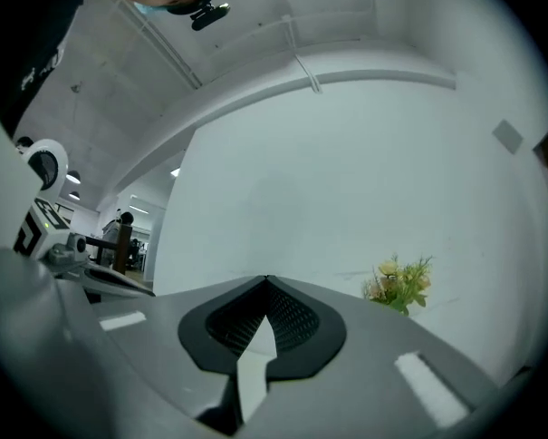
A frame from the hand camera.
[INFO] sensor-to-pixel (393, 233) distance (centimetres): 35.0
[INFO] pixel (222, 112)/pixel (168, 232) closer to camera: pixel (168, 232)
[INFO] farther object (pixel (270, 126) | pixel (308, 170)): pixel (270, 126)
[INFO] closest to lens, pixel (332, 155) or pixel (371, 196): pixel (371, 196)
